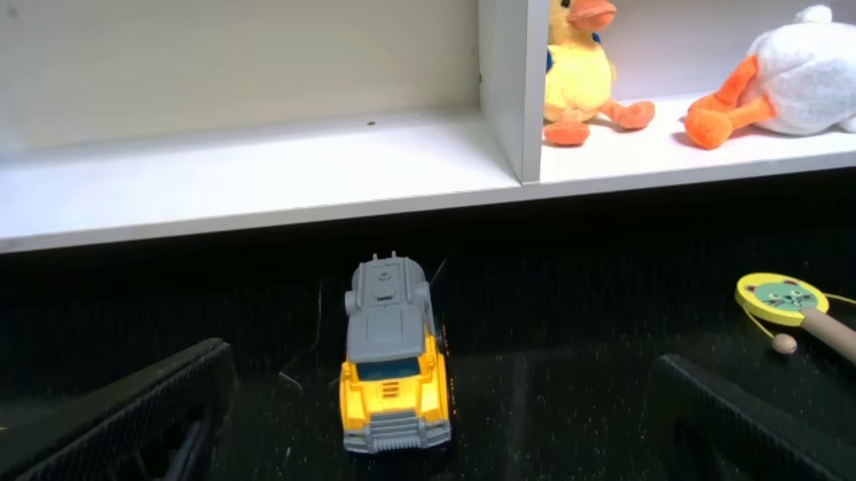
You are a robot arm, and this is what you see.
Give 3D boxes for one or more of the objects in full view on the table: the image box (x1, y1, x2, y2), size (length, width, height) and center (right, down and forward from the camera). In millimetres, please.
1. yellow gray toy truck: [340, 253, 451, 454]; [96, 52, 71]; [-18, 70, 250] mm

